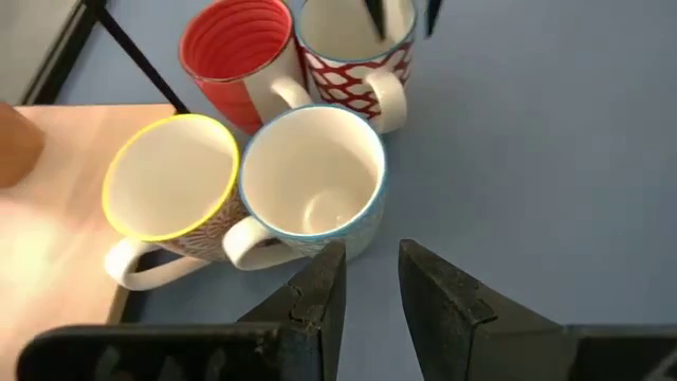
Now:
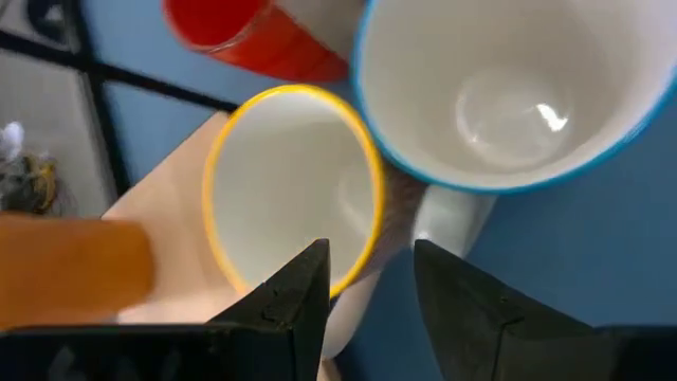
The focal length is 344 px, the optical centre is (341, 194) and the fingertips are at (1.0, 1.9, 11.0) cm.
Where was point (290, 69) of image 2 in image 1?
[233, 115]
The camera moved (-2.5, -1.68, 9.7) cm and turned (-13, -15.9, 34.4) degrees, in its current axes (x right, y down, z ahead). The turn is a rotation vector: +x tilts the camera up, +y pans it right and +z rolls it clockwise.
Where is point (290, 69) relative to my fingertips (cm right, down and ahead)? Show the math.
Match in image 1: (233, 115)
Lens distortion: small, but the shift is too small to rely on once the turn is undone
Depth ≈ 18.7 cm
Right of the camera = (x - centre x) · depth / focal length = (290 - 341) · 18.7 / 344 = -2.8 cm
Down from the camera = (y - centre y) · depth / focal length = (69 - 194) · 18.7 / 344 = -6.8 cm
Offset = (right, down, depth) - fingertips = (-2.8, -6.8, 18.7) - (1.0, 1.9, 11.0) = (-3.8, -8.7, 7.7) cm
Would closing now pinch that exact spot? no
